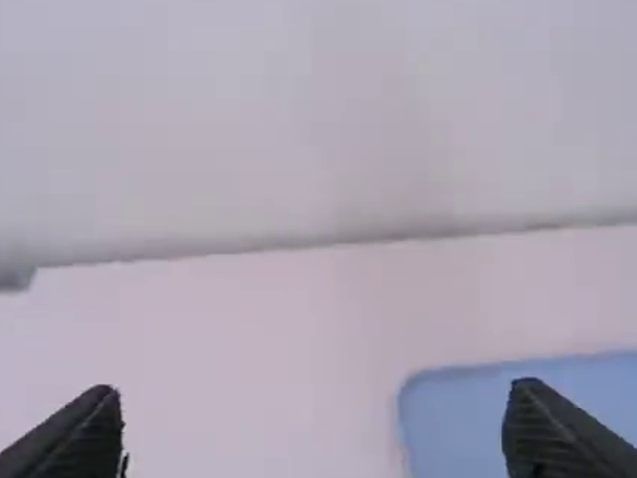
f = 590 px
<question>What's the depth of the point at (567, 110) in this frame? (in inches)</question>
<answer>21.0</answer>
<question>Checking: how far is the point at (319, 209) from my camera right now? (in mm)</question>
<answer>586</answer>
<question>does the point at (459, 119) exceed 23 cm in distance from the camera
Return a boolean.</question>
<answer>True</answer>
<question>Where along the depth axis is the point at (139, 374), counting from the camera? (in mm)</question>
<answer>487</answer>
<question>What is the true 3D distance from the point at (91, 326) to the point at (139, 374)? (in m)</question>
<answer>0.075</answer>
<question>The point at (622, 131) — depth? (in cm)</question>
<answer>55.4</answer>
